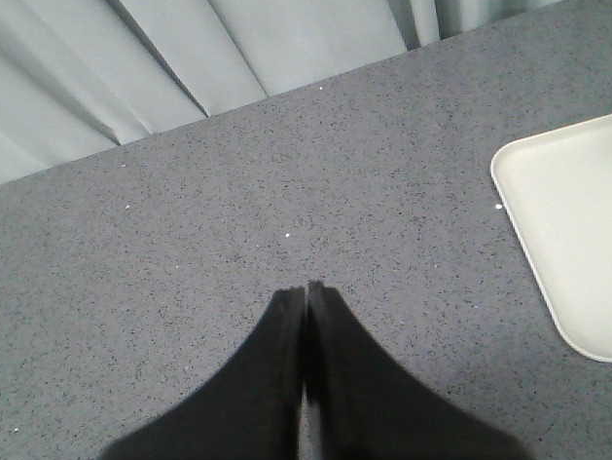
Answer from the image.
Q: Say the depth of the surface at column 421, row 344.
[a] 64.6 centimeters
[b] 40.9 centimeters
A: [b]
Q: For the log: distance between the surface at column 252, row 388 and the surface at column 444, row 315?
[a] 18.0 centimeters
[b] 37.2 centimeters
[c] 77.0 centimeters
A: [b]
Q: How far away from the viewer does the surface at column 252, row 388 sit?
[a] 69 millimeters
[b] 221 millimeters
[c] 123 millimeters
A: [a]
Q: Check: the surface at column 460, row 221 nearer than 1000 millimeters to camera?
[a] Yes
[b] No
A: [a]
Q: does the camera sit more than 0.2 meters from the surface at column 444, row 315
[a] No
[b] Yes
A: [b]
